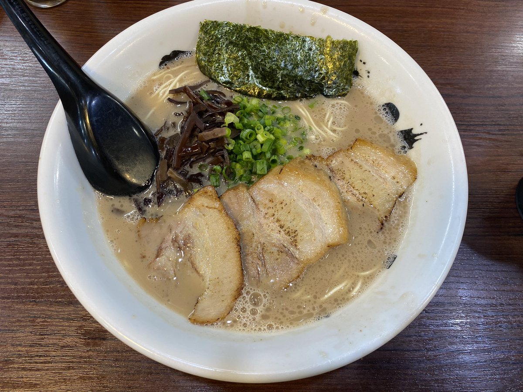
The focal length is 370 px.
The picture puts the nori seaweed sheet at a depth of 22 centimetres.
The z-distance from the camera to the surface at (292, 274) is 18 centimetres.
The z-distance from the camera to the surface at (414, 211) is 20 centimetres.
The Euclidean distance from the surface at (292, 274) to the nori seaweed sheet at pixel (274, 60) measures 12 centimetres.
